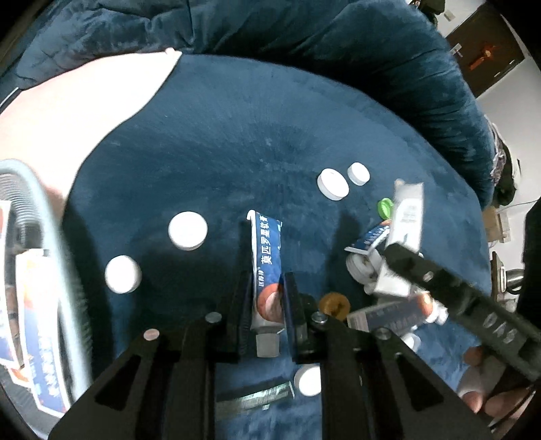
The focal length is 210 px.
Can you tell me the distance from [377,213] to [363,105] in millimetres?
254

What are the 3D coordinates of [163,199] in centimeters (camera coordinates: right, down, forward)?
(-10.0, -2.5, 17.7)

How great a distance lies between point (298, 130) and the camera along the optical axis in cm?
26.5

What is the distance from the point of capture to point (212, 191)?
0.195 metres

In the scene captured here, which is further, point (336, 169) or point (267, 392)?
point (336, 169)

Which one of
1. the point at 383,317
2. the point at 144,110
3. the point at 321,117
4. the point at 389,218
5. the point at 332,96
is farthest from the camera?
the point at 332,96

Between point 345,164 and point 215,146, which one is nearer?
point 215,146

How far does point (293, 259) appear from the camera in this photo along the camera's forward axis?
198mm

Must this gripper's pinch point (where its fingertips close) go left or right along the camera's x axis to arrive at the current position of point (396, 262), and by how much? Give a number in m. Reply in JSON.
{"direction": "right", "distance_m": 0.085}

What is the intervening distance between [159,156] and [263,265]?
0.162 m

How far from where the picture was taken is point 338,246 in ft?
0.720

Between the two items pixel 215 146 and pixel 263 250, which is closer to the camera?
pixel 263 250

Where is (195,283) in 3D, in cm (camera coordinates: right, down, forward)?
(-6.3, 4.9, 16.5)

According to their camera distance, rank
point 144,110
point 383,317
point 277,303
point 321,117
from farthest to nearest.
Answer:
point 321,117 > point 144,110 > point 383,317 > point 277,303

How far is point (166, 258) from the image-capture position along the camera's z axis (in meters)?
0.163

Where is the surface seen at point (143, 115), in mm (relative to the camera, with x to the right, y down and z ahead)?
(-161, -140, 202)

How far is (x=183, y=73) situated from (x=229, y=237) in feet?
0.932

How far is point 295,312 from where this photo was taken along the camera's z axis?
8.8cm

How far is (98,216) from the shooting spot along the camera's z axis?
14.9cm

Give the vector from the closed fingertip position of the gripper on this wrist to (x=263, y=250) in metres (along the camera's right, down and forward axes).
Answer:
(-0.004, -0.018, 0.009)

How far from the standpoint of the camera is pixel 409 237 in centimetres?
13.1

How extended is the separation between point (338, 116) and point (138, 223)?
0.332m

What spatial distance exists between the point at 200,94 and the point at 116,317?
28.9cm

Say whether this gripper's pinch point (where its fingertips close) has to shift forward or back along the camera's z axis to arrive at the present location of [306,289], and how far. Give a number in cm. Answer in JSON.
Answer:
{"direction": "forward", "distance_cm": 6.1}

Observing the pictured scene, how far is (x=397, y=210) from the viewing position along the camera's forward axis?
15.0 cm

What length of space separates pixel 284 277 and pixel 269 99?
0.875ft

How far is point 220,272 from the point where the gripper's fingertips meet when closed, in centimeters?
6.1
